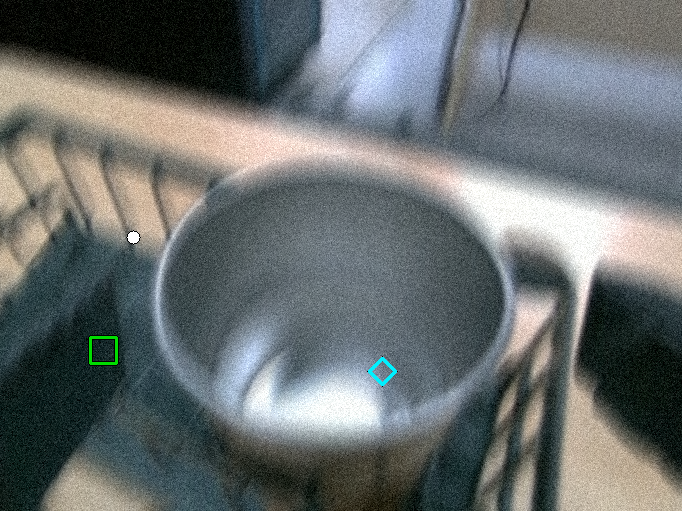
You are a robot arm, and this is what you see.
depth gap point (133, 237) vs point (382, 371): 2.7 inches
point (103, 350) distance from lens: 3.1 inches
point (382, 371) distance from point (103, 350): 3.9 inches
